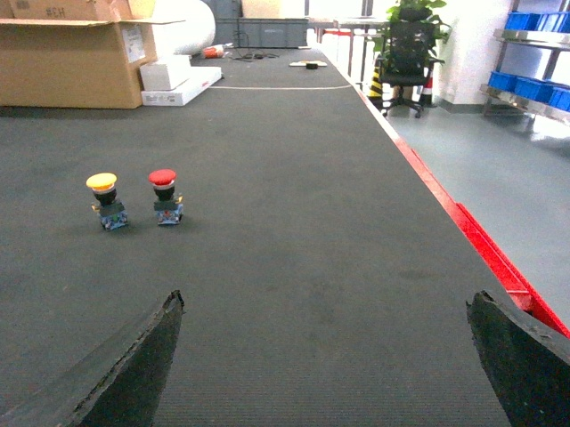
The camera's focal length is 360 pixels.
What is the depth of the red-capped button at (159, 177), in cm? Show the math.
Actual size: about 3.8 cm
Edge pixels: (149, 177), (175, 177)
Size in the image = 175 - 149 = 26 px
Distance from the camera = focal length * actual size / size in the image = 360 * 3.8 / 26 = 52.6 cm
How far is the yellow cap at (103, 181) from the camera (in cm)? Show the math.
Actual size: about 3.9 cm
Edge pixels: (86, 181), (115, 181)
Size in the image = 115 - 86 = 29 px
Distance from the camera = focal length * actual size / size in the image = 360 * 3.9 / 29 = 48.4 cm
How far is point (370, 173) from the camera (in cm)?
72.8
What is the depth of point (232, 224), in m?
0.546
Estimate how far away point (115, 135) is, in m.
0.919
